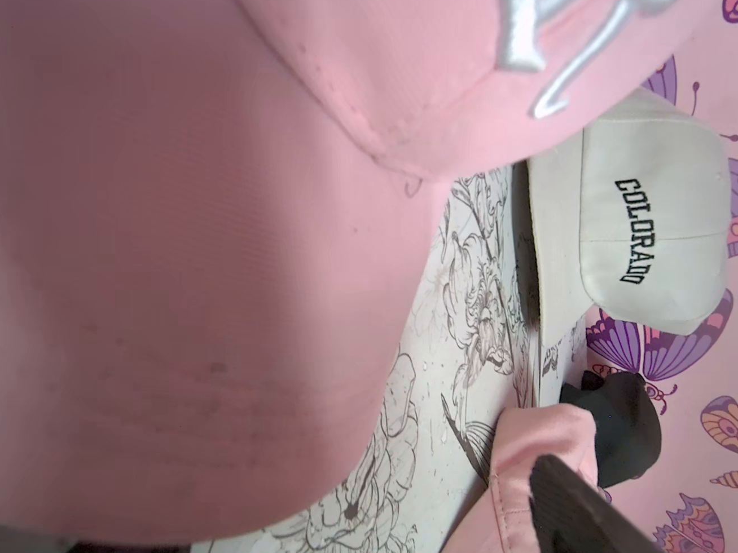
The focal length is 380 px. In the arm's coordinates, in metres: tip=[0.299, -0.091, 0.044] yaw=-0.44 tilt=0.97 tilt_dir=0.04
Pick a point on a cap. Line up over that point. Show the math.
Cap: pixel (628, 190)
Going straight down, the gripper lands at: (273, 428)
Error right in the picture ≈ 0.266 m
Error up in the picture ≈ 0.082 m
Picture right, in the arm's axes = (cos(yaw), sin(yaw)) = (cos(-0.44), sin(-0.44)) = (0.905, -0.426)
Picture up, in the arm's axes = (-sin(yaw), cos(yaw)) = (0.426, 0.905)
Move = error right × picture right + error up × picture up = 0.266 × (0.905, -0.426) + 0.082 × (0.426, 0.905) = (0.276, -0.039) m
Goal = tip + move = (0.299, -0.091) + (0.276, -0.039) = (0.575, -0.130) m
Length of the move = √(0.276² + (-0.039)²) = 0.279 m
Lined up before moving (within 0.02 m)? 0.279 ≥ 0.02, so no
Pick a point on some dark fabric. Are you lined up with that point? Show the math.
Dark fabric: pixel (613, 397)
Going straight down, the gripper lands at: (273, 428)
Error right in the picture ≈ 0.401 m
Error up in the picture ≈ -0.113 m, ignoring height (the point only appears above the landing spot because of the viewpoint)
Picture right, in the arm's axes = (cos(yaw), sin(yaw)) = (cos(-0.44), sin(-0.44)) = (0.905, -0.426)
Picture up, in the arm's axes = (-sin(yaw), cos(yaw)) = (0.426, 0.905)
Move = error right × picture right + error up × picture up = 0.401 × (0.905, -0.426) + (-0.113) × (0.426, 0.905) = (0.315, -0.273) m
Goal = tip + move = (0.299, -0.091) + (0.315, -0.273) = (0.614, -0.364) m
Length of the move = √(0.315² + (-0.273)²) = 0.417 m
Lined up (within 0.02 m)? 0.417 ≥ 0.02, so no
